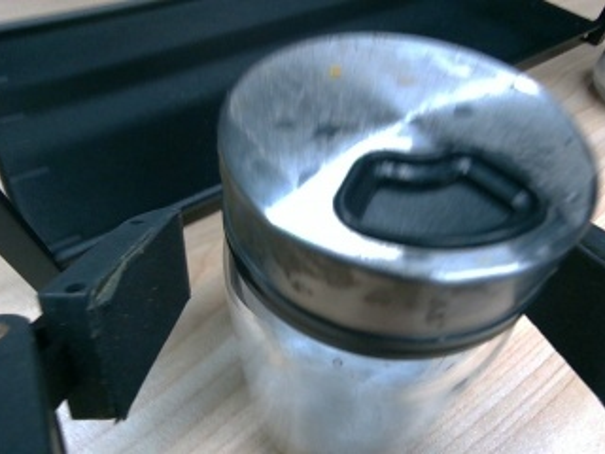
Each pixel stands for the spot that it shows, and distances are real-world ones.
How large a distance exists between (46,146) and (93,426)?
14.6 cm

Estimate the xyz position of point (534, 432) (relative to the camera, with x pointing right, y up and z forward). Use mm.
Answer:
(77, -69, 133)

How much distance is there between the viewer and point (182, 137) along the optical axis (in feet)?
0.720

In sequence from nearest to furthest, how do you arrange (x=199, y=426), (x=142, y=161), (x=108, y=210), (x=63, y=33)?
1. (x=199, y=426)
2. (x=108, y=210)
3. (x=142, y=161)
4. (x=63, y=33)

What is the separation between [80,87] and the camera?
0.243 metres

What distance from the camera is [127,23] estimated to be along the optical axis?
0.971ft

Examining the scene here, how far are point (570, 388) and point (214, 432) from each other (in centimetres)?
12.5

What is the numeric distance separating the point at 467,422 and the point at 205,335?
9.6 centimetres

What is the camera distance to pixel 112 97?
0.786ft

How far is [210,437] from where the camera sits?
0.424ft

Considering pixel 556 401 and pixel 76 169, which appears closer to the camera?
pixel 556 401

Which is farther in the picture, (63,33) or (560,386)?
(63,33)

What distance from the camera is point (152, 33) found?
0.289 m

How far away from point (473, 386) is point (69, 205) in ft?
0.598

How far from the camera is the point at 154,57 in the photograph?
10.54 inches

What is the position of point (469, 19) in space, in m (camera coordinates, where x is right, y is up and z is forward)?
(0.133, 0.165, 0.320)

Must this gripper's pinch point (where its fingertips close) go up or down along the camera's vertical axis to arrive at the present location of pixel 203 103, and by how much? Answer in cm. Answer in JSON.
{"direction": "up", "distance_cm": 7.9}

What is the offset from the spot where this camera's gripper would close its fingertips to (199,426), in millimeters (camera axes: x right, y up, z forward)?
(-47, -56, 18)

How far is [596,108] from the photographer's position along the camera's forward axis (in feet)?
0.861

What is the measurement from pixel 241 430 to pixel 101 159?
0.481 feet

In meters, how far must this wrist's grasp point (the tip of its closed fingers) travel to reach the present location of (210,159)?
0.121

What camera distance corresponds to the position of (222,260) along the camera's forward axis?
0.173 metres

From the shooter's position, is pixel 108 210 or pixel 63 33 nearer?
pixel 108 210

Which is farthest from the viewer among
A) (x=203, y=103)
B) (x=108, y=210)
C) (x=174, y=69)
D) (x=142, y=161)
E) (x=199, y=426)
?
(x=174, y=69)

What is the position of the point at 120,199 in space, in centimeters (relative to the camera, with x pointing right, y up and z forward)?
(-8.3, 1.3, 18.9)

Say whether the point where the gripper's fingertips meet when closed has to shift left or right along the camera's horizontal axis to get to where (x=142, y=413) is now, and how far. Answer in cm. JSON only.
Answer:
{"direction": "left", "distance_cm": 6.5}
